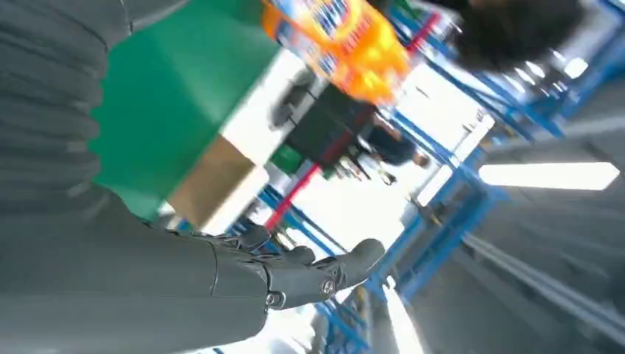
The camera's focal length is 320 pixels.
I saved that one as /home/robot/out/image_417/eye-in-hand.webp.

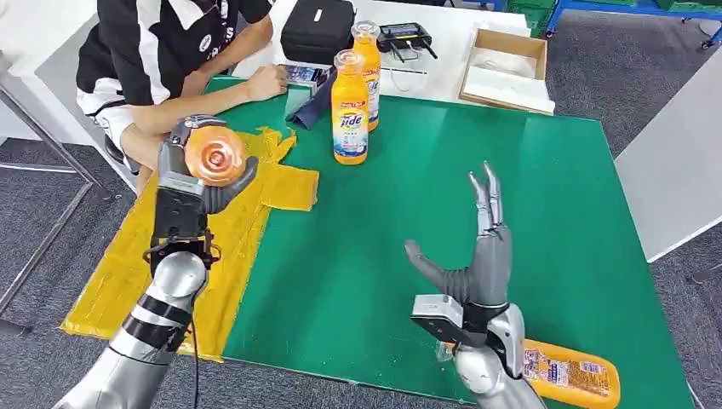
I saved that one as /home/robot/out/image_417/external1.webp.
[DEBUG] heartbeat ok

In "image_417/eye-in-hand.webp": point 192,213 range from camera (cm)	81.1
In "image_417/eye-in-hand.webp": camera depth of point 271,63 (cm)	81.8
